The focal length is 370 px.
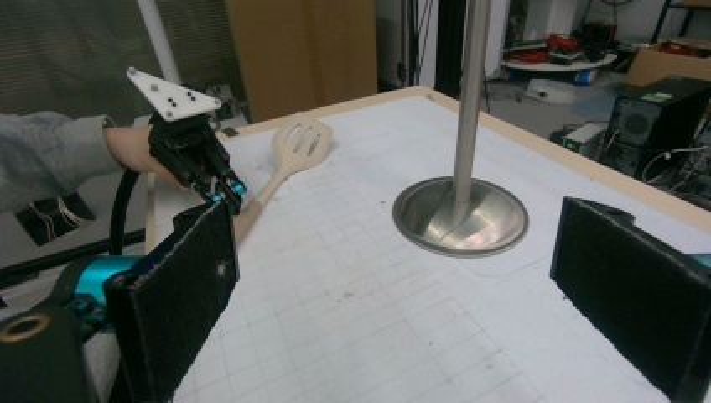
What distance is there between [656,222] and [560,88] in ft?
8.828

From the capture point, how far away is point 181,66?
99.25 inches

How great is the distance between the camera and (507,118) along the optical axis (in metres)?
2.357

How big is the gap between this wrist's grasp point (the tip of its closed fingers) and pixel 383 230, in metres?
0.285

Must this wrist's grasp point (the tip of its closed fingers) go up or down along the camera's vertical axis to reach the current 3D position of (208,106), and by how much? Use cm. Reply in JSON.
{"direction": "up", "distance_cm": 10.5}

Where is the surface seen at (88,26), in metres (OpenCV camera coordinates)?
(-1.750, -1.143, 2.370)

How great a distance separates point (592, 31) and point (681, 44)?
30.87 inches

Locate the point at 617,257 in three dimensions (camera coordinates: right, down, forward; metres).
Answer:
(0.053, 0.011, 0.073)

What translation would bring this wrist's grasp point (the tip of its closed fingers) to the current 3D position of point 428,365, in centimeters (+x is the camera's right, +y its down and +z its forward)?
(4.4, 11.2, 15.1)

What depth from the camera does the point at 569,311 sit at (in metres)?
0.291

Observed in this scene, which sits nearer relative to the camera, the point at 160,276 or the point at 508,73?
the point at 160,276

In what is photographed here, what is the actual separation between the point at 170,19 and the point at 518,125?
7.692ft

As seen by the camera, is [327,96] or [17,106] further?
[17,106]

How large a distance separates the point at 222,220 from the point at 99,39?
3078 millimetres

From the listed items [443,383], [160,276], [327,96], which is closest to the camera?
[160,276]

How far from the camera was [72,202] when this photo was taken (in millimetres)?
1673

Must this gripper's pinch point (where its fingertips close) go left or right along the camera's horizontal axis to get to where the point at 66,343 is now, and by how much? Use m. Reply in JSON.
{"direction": "left", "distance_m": 0.047}

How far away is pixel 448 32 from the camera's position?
1.305 m

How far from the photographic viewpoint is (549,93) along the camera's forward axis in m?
2.568

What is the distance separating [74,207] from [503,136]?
1.889 m

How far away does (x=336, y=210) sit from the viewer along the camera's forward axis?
0.434m

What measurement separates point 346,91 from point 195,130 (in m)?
1.804

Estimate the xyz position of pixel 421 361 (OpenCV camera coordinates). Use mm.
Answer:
(49, 118, 266)

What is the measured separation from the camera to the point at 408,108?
696 millimetres

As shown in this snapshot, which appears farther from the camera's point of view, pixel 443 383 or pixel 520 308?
pixel 520 308

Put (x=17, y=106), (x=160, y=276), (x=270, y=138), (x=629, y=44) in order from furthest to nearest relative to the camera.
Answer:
1. (x=629, y=44)
2. (x=17, y=106)
3. (x=270, y=138)
4. (x=160, y=276)

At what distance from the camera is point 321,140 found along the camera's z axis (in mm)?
562
